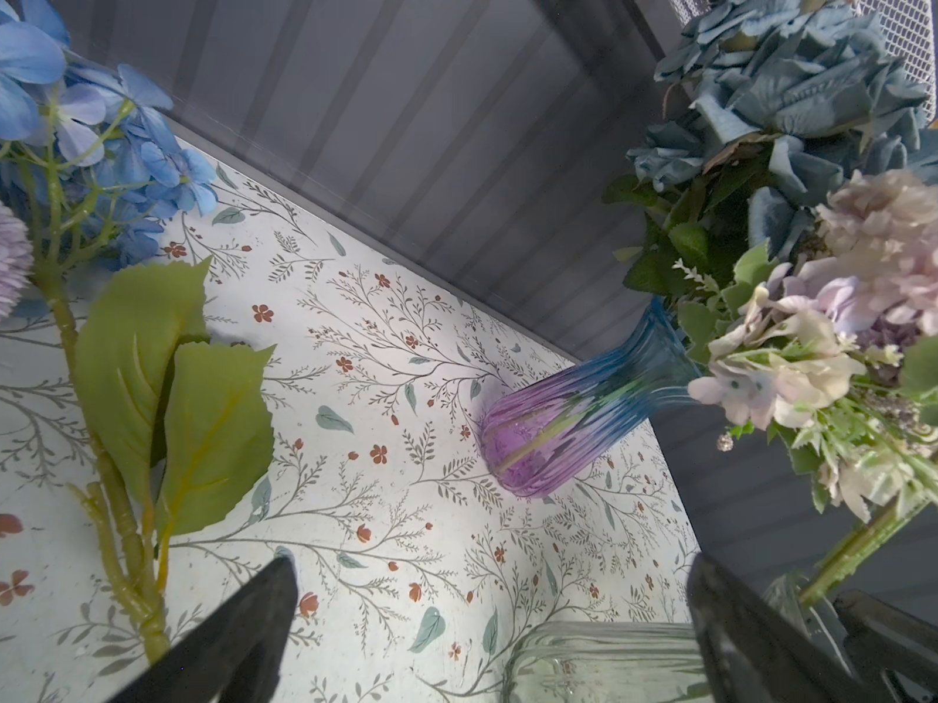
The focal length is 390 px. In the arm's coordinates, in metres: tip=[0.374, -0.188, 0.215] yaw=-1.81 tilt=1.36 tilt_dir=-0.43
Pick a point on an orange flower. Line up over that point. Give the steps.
Orange flower: pixel (26, 589)
Where the gripper would land: (216, 699)
Error right in the image ~ -0.091 m
Error up in the image ~ 0.027 m
Image right, in the arm's axes = (cos(yaw), sin(yaw)) = (cos(-1.81), sin(-1.81)) = (-0.237, -0.972)
Image up, in the arm's axes = (-sin(yaw), cos(yaw)) = (0.972, -0.237)
Move = error right * image right + error up * image up = -0.091 * (-0.237, -0.972) + 0.027 * (0.972, -0.237) = (0.048, 0.082) m
Target = tip + move = (0.374, -0.188) + (0.048, 0.082) = (0.422, -0.106) m
Distance to move = sqrt(0.048**2 + 0.082**2) = 0.095 m
Already lined up (within 0.02 m)? 0.095 >= 0.02, so no
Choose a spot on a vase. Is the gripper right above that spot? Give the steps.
Vase: pixel (561, 420)
Where the gripper would land: (216, 699)
Error right in the image ~ 0.183 m
Error up in the image ~ 0.194 m
Image right, in the arm's axes = (cos(yaw), sin(yaw)) = (cos(-1.81), sin(-1.81)) = (-0.237, -0.972)
Image up, in the arm's axes = (-sin(yaw), cos(yaw)) = (0.972, -0.237)
Move = error right * image right + error up * image up = 0.183 * (-0.237, -0.972) + 0.194 * (0.972, -0.237) = (0.145, -0.224) m
Target = tip + move = (0.374, -0.188) + (0.145, -0.224) = (0.519, -0.412) m
Distance to move = sqrt(0.145**2 + (-0.224)**2) = 0.267 m
Lined up (within 0.02 m)? 0.267 >= 0.02, so no
